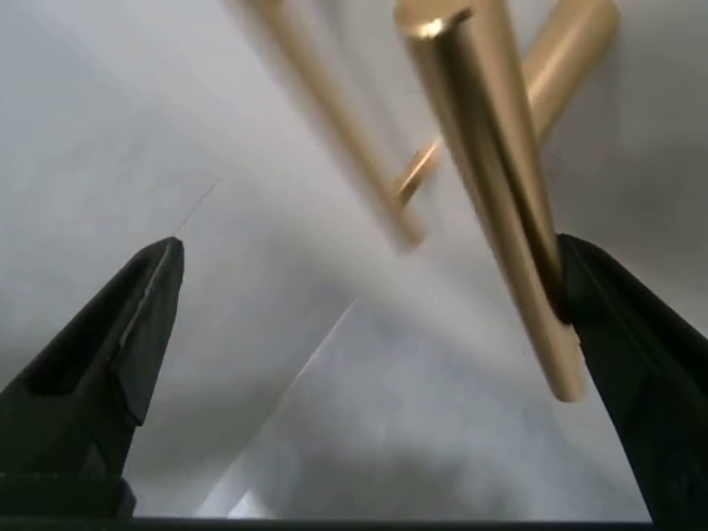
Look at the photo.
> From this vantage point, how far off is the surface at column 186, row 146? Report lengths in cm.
50.7 cm.
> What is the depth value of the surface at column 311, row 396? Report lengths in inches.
33.7 in.
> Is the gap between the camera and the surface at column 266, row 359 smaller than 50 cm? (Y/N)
N.
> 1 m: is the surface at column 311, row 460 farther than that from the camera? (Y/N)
N.
